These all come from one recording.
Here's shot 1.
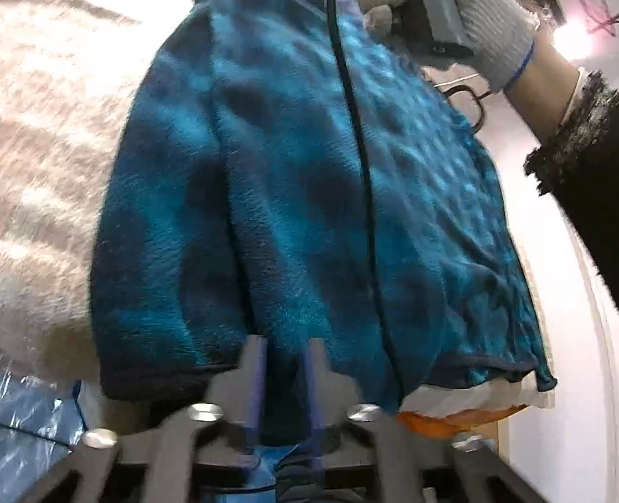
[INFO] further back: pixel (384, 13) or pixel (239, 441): Pixel (384, 13)
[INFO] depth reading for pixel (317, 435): 0.07 meters
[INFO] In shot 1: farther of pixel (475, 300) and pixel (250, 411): Pixel (475, 300)
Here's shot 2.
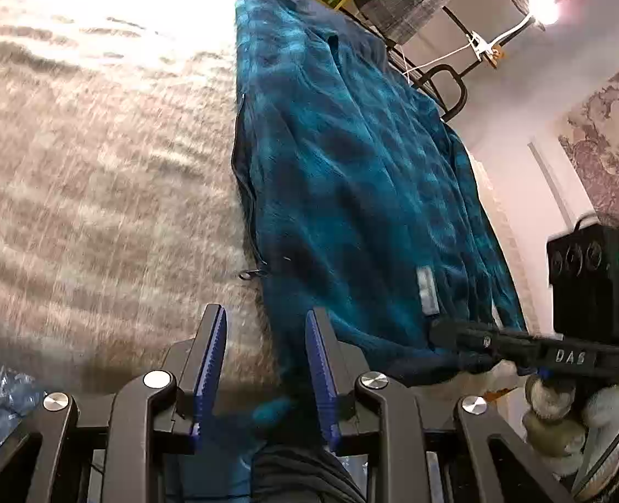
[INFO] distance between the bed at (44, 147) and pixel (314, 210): 0.19 meters
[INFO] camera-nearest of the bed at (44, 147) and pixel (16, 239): Pixel (16, 239)
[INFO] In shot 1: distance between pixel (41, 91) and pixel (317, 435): 0.19 meters
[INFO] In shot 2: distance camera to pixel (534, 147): 1.28 meters
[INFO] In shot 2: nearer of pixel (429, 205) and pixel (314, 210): Pixel (314, 210)
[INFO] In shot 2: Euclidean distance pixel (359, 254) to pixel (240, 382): 0.13 meters
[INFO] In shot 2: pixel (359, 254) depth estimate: 0.25 meters
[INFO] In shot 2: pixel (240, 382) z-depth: 0.19 meters
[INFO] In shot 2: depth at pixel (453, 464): 0.07 meters
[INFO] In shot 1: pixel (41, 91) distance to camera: 0.12 meters
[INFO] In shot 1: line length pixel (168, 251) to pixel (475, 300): 0.26 meters
